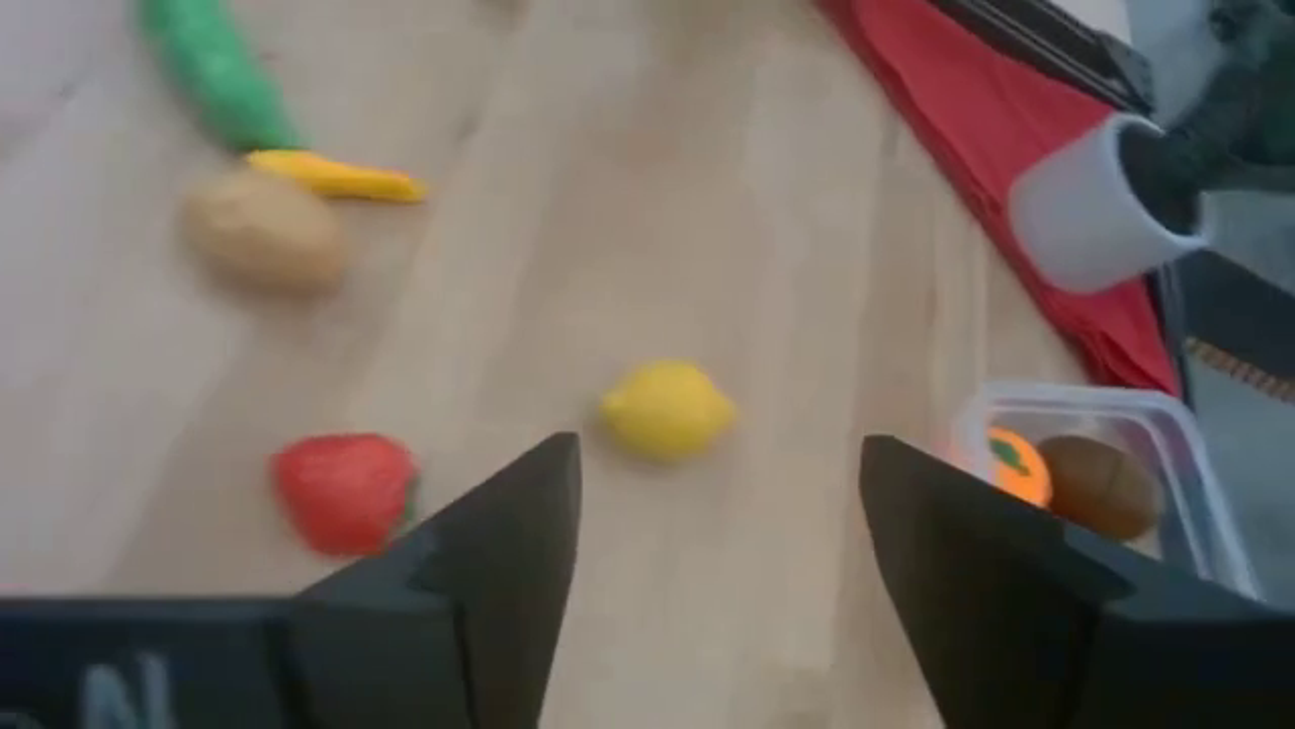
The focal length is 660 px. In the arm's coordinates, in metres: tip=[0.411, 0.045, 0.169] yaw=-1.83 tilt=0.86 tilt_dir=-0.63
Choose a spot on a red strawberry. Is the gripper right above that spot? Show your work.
Red strawberry: at (344, 474)
Going straight down, the gripper lands at: (495, 575)
Offset right in the picture ≈ -0.060 m
Offset up in the picture ≈ 0.024 m
Picture right, in the arm's axes = (cos(yaw), sin(yaw)) = (cos(-1.83), sin(-1.83)) = (-0.256, -0.967)
Picture up, in the arm's axes = (-sin(yaw), cos(yaw)) = (0.967, -0.256)
Move = offset right × picture right + offset up × picture up = -0.060 × (-0.256, -0.967) + 0.024 × (0.967, -0.256) = (0.039, 0.052) m
Goal = tip + move = (0.411, 0.045) + (0.039, 0.052) = (0.450, 0.097) m
Length of the move = √(0.039² + 0.052²) = 0.065 m
Lined up (within 0.02 m)? 0.065 ≥ 0.02, so no
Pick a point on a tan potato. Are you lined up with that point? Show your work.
Tan potato: at (264, 229)
Going straight down, the gripper lands at: (495, 575)
Offset right in the picture ≈ -0.102 m
Offset up in the picture ≈ 0.107 m
Picture right, in the arm's axes = (cos(yaw), sin(yaw)) = (cos(-1.83), sin(-1.83)) = (-0.256, -0.967)
Picture up, in the arm's axes = (-sin(yaw), cos(yaw)) = (0.967, -0.256)
Move = offset right × picture right + offset up × picture up = -0.102 × (-0.256, -0.967) + 0.107 × (0.967, -0.256) = (0.130, 0.071) m
Goal = tip + move = (0.411, 0.045) + (0.130, 0.071) = (0.541, 0.116) m
Length of the move = √(0.130² + 0.071²) = 0.148 m
Lined up (within 0.02 m)? 0.148 ≥ 0.02, so no
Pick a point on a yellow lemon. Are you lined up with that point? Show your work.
Yellow lemon: at (668, 412)
Going straight down, the gripper lands at: (495, 575)
Offset right in the picture ≈ 0.057 m
Offset up in the picture ≈ 0.064 m
Picture right, in the arm's axes = (cos(yaw), sin(yaw)) = (cos(-1.83), sin(-1.83)) = (-0.256, -0.967)
Picture up, in the arm's axes = (-sin(yaw), cos(yaw)) = (0.967, -0.256)
Move = offset right × picture right + offset up × picture up = 0.057 × (-0.256, -0.967) + 0.064 × (0.967, -0.256) = (0.047, -0.072) m
Goal = tip + move = (0.411, 0.045) + (0.047, -0.072) = (0.458, -0.027) m
Length of the move = √(0.047² + (-0.072)²) = 0.086 m
Lined up (within 0.02 m)? 0.086 ≥ 0.02, so no
